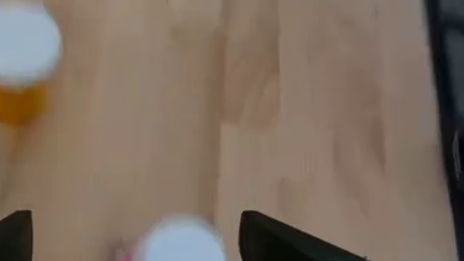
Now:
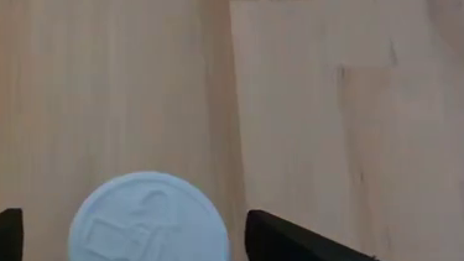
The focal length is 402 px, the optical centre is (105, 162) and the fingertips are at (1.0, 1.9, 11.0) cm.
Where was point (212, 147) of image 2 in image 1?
[196, 212]
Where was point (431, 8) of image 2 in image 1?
[335, 153]
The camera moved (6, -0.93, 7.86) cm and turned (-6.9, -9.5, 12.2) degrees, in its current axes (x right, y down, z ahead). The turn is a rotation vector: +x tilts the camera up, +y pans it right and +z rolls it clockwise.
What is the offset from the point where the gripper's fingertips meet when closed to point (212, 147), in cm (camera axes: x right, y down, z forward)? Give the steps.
Match in image 1: (196, 212)
Lens distortion: small
With the camera's turn undone = (196, 212) rotated by (6.9, 9.5, -12.2) degrees = (272, 136)
Shift in x = 272 − 212 = 60 px
Pixels from centre = 272 − 105 = 167 px
Depth = (focal length × move right − pixels from centre × move ahead) ÷ shift = (402 × 6 − 167 × 7.86) ÷ 60 = (2412 − 1312.62) ÷ 60 = 1099.38 ÷ 60 = 18.3 cm
Right of the camera = (x − centre x) × depth ÷ focal length = (212 − 105) × 18.3 ÷ 402 = 4.9 cm
Down from the camera = (y − centre y) × depth ÷ focal length = (147 − 162) × 18.3 ÷ 402 = -0.7 cm
From the fingertips = (right, down, depth) − fingertips = (4.9, -0.7, 18.3) − (1.0, 1.9, 11.0) = (3.9, -2.6, 7.3) cm
Is that point where the fingertips would close? no
